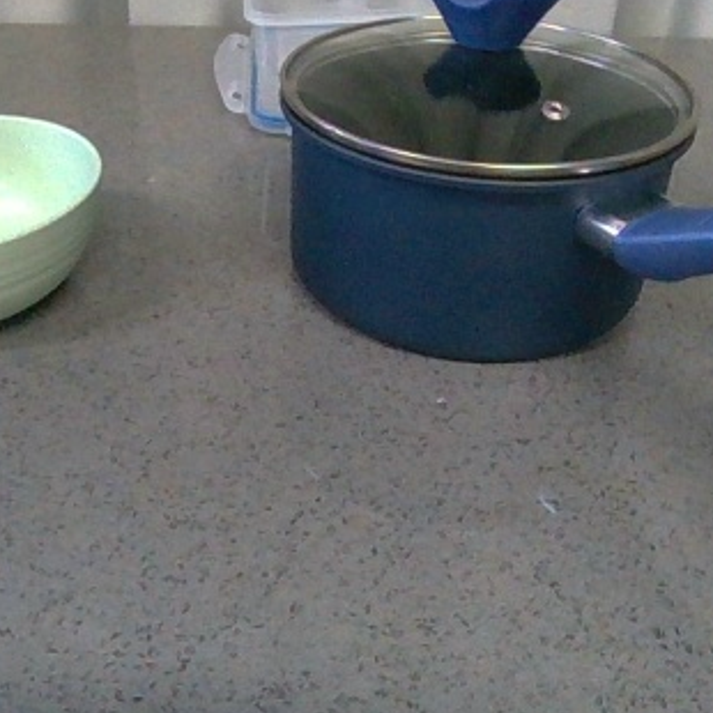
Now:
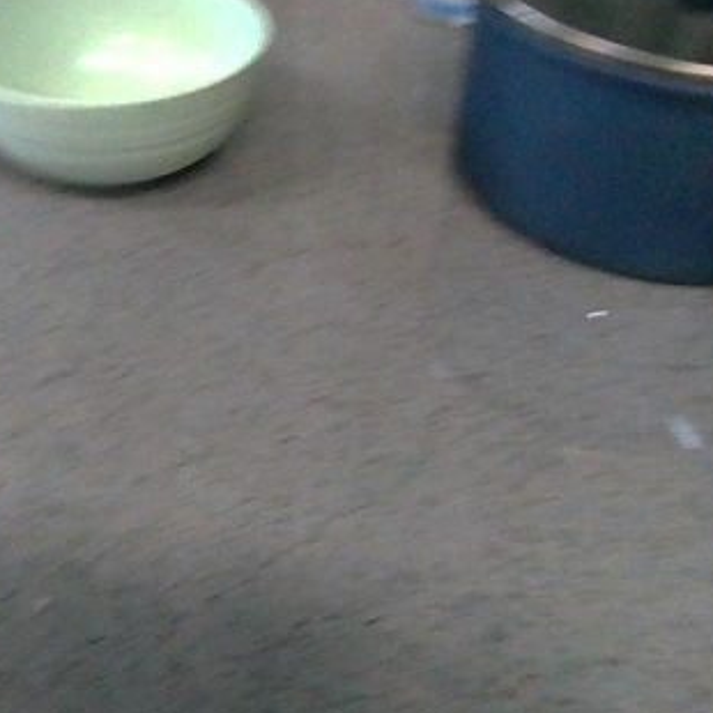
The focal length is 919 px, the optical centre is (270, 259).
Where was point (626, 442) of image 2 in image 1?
[476, 522]
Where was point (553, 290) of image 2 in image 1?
[397, 383]
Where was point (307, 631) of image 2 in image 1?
out of view
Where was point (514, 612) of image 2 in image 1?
[383, 710]
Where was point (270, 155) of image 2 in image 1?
[118, 282]
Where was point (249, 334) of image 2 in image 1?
[107, 465]
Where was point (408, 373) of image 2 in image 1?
[265, 483]
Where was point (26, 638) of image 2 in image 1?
out of view
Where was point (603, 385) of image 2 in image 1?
[451, 469]
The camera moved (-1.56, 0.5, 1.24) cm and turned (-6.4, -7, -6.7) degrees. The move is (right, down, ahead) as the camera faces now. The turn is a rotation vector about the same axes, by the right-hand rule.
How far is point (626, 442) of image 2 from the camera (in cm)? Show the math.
Same point in image 1: (476, 522)
Lens distortion: small
Without the rotation = (476, 522) rotated by (6.4, 7, 6.7) degrees = (563, 450)
Disparity in x = 563 - 626 = -63 px
Pixels from centre = 563 - 270 = 293 px
Depth = (focal length · move right - pixels from centre · move ahead) / disparity = (919 · (-1.56) - 293 · 1.24) / (-63) = (-1433.64 - 363.32) / (-63) = -1796.96 / (-63) = 28.5 cm
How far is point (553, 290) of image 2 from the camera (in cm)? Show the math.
Same point in image 1: (397, 383)
Lens distortion: small
Without the rotation = (397, 383) rotated by (6.4, 7, 6.7) degrees = (502, 302)
Disparity in x = 502 - 553 = -51 px
Pixels from centre = 502 - 270 = 232 px
Depth = (focal length · move right - pixels from centre · move ahead) / disparity = (919 · (-1.56) - 232 · 1.24) / (-51) = (-1433.64 - 287.68) / (-51) = -1721.32 / (-51) = 33.8 cm
